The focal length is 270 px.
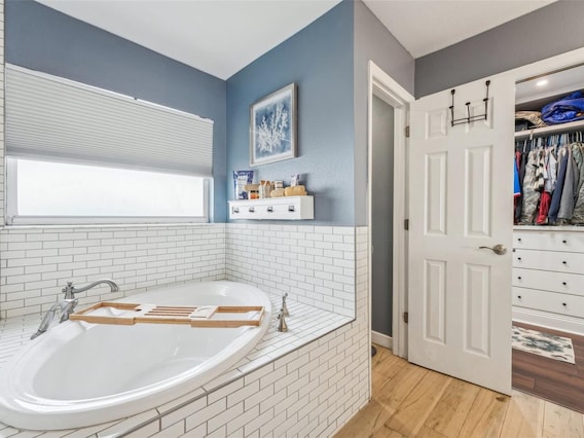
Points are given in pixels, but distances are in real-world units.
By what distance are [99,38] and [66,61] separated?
0.98 feet

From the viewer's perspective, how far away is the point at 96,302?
1.82m

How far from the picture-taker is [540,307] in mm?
2858

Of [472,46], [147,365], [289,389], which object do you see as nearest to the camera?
[289,389]

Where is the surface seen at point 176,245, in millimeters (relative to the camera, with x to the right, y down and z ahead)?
(-987, 225, 2238)

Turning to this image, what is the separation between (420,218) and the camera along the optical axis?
6.88 feet

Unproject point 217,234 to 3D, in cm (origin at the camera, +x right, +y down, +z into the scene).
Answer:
(-72, 15, 253)

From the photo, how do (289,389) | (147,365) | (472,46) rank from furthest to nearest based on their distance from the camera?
(472,46)
(147,365)
(289,389)

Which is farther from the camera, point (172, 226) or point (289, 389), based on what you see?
point (172, 226)

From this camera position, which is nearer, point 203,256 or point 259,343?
point 259,343

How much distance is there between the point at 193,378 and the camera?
0.94 meters

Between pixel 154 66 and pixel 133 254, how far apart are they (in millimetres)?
1527

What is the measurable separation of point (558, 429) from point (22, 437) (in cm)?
239

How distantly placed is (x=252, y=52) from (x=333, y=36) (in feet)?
2.52

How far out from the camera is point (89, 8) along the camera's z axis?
169 centimetres

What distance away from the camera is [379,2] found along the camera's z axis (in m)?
1.69

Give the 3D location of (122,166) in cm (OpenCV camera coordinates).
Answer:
(-132, -41, 203)

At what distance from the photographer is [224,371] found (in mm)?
1049

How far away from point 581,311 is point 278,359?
3.17 metres

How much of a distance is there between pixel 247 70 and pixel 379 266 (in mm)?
2131

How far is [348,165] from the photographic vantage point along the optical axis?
1.70 metres

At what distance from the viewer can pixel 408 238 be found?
7.16ft

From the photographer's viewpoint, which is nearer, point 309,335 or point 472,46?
point 309,335
